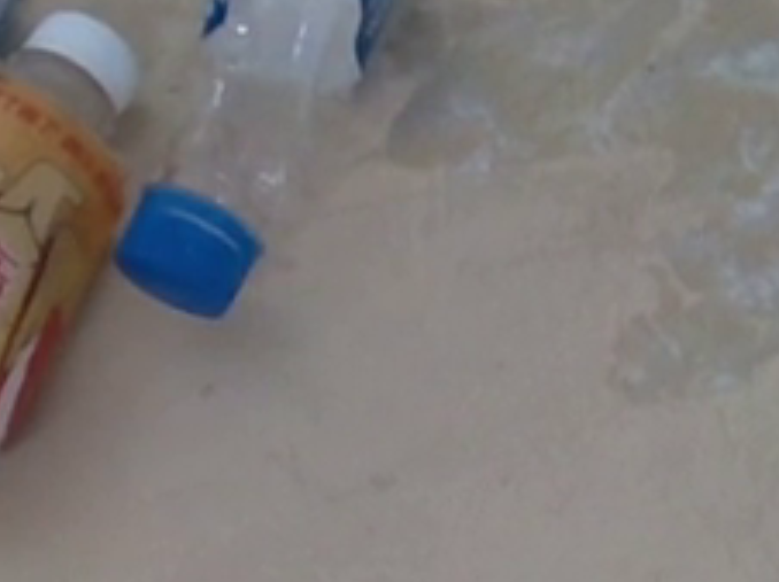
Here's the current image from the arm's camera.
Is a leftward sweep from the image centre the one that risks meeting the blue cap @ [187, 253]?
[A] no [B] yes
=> B
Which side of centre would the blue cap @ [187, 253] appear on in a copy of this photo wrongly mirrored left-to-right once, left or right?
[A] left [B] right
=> B
